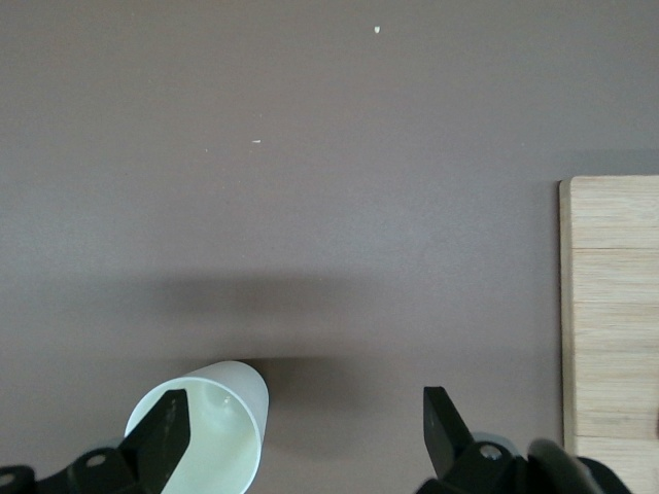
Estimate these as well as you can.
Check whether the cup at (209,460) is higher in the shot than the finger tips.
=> no
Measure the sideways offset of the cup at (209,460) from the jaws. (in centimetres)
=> left 6.9 centimetres
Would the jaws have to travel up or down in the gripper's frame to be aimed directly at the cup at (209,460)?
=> down
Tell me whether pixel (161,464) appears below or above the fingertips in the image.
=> below
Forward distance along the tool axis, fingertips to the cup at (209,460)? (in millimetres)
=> 87 millimetres
